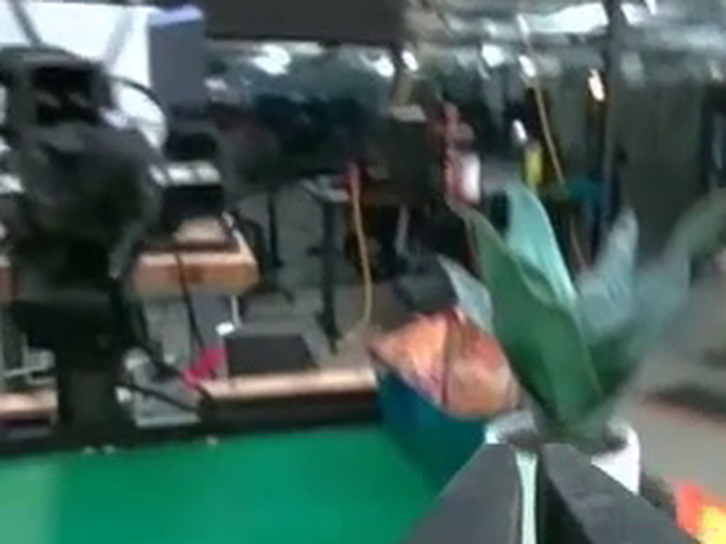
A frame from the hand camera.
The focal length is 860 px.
Under 0.042 meters from the camera, the spot at x=616, y=526? (Y/N) N.
Please determine how far apart the spot at x=85, y=225 and the spot at x=616, y=526 are. ~0.504 meters.
Pick the nearer of the spot at x=67, y=460 and the spot at x=85, y=225. The spot at x=85, y=225.
The spot at x=43, y=183 — depth? ~0.539 meters.
What's the straight distance from the spot at x=67, y=460 over to the spot at x=508, y=489? ~0.679 meters.
What distance is the spot at x=508, y=489 from the camera at? ~0.088 meters.
